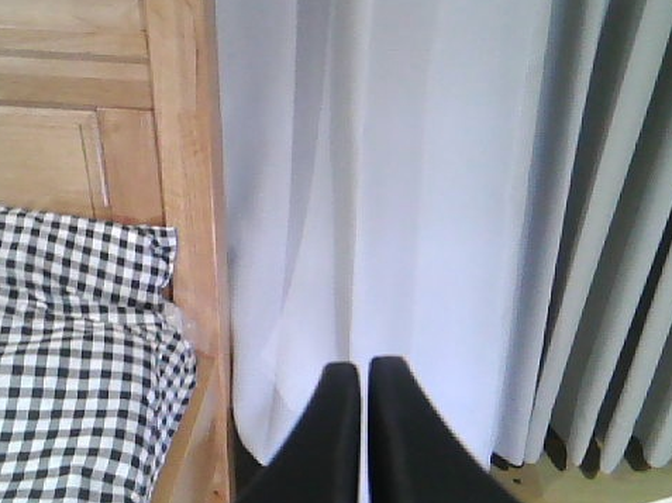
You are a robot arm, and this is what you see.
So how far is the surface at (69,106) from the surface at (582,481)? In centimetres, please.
Straight line: 110.1 centimetres.
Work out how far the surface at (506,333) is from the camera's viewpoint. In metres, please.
It's about 1.005 metres away.
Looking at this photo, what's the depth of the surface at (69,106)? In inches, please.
Its depth is about 31.3 inches.
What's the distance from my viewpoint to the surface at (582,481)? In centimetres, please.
Around 132.1 centimetres.
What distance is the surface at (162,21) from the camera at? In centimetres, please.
It's 73.7 centimetres away.
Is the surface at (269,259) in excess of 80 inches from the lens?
no
